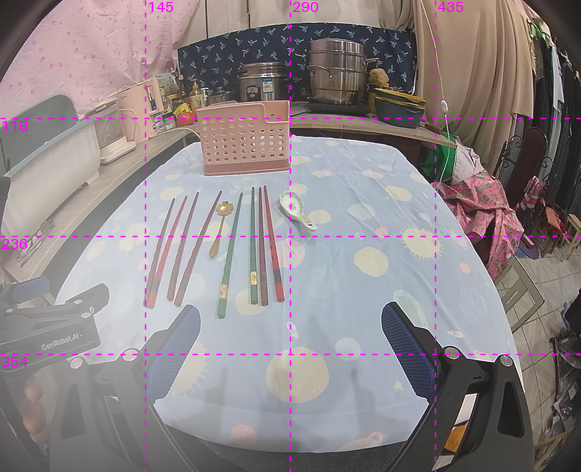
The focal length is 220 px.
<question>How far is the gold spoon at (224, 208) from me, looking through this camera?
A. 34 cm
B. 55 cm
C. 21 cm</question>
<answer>A</answer>
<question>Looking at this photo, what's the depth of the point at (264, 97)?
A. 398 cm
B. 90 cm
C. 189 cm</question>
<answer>B</answer>
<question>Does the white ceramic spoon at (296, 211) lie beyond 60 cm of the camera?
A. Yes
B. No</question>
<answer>B</answer>
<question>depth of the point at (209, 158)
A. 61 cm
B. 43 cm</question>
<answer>B</answer>
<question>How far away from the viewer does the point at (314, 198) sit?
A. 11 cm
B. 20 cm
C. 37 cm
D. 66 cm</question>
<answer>C</answer>
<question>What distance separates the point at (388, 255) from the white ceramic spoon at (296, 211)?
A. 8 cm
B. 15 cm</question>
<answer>B</answer>
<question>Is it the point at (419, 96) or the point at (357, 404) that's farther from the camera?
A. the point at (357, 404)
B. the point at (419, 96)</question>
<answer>B</answer>
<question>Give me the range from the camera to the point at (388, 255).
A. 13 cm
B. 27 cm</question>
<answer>B</answer>
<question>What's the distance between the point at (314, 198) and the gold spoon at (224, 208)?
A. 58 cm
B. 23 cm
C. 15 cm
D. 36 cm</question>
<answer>C</answer>
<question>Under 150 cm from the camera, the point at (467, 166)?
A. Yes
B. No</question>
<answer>A</answer>
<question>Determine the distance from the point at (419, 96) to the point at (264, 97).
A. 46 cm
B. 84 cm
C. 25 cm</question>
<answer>B</answer>
